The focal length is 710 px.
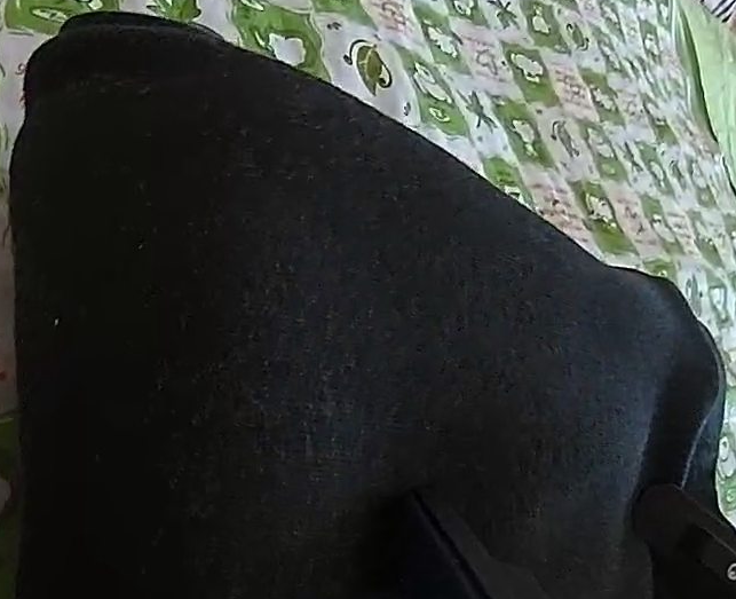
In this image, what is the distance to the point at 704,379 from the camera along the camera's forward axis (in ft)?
0.686

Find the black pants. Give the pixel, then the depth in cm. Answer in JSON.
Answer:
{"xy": [290, 424], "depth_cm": 10.0}

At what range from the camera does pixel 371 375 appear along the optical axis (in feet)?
0.376

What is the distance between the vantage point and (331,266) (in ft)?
0.372

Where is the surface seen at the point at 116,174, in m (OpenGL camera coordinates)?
(-0.037, 0.019, -0.099)

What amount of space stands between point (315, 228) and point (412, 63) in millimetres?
199

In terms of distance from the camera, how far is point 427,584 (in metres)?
0.100

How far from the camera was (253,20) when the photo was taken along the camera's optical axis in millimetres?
228

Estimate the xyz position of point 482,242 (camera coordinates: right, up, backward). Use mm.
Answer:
(23, 11, -140)

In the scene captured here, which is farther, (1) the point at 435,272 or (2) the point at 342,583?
(1) the point at 435,272

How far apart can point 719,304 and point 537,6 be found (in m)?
0.224

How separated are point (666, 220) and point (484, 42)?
0.547 feet

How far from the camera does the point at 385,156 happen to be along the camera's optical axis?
0.128 metres

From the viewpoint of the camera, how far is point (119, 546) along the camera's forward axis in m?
0.083

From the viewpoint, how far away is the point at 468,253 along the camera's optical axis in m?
0.137

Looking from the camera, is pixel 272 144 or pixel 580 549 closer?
pixel 272 144

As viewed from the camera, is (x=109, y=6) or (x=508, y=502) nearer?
(x=508, y=502)

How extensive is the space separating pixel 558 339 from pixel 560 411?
0.015 metres
